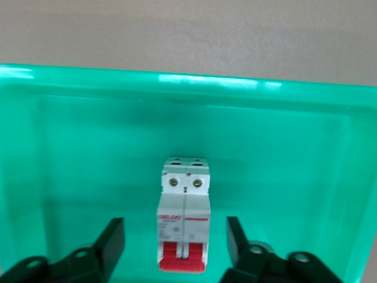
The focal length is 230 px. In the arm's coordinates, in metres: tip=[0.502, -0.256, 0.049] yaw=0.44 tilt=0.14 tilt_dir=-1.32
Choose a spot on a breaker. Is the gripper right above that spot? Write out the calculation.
Breaker: at (183, 214)
Spot straight below the gripper: (174, 225)
Offset right in the picture ≈ 0.007 m
Offset up in the picture ≈ 0.014 m
Picture right, in the arm's axes = (cos(yaw), sin(yaw)) = (cos(0.44), sin(0.44)) = (0.905, 0.426)
Picture up, in the arm's axes = (-sin(yaw), cos(yaw)) = (-0.426, 0.905)
Move = offset right × picture right + offset up × picture up = 0.007 × (0.905, 0.426) + 0.014 × (-0.426, 0.905) = (0.000, 0.016) m
New position = tip + move = (0.502, -0.256) + (0.000, 0.016) = (0.502, -0.240) m
Length of the move = √(0.000² + 0.016²) = 0.016 m
Lined up (within 0.02 m)? 0.016 < 0.02, so yes
